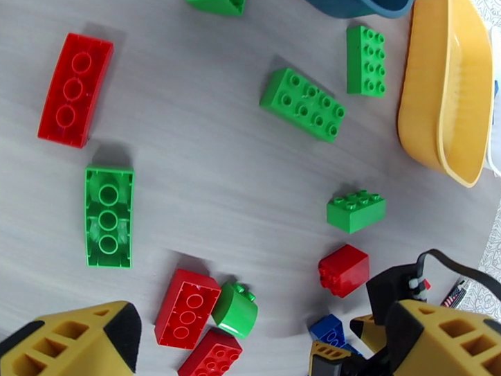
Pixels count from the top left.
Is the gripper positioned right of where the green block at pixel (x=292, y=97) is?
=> no
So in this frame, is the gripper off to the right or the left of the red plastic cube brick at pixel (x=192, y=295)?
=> right
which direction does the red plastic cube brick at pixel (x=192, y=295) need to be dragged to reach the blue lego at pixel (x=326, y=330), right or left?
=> right
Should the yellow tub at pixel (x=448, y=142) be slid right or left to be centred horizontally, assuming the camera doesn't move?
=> left
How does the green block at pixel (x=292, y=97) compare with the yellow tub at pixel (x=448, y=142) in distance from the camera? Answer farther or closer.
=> closer
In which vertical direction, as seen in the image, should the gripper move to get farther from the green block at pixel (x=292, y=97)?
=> down
